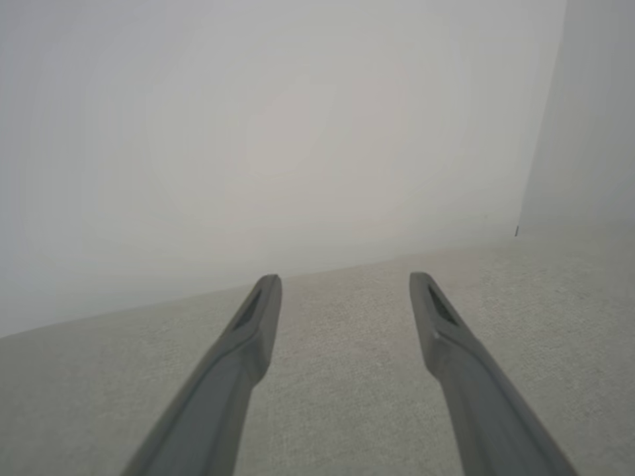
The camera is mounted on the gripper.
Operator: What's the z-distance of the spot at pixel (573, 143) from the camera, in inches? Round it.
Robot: 25 inches.
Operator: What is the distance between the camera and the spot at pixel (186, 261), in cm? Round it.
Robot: 58 centimeters.
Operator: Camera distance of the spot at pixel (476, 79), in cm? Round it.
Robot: 55 centimeters.
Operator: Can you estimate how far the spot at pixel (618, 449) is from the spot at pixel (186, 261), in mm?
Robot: 578 millimeters.
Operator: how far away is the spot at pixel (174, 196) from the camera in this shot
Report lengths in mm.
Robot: 529 millimeters.
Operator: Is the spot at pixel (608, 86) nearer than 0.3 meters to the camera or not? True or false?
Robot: False.
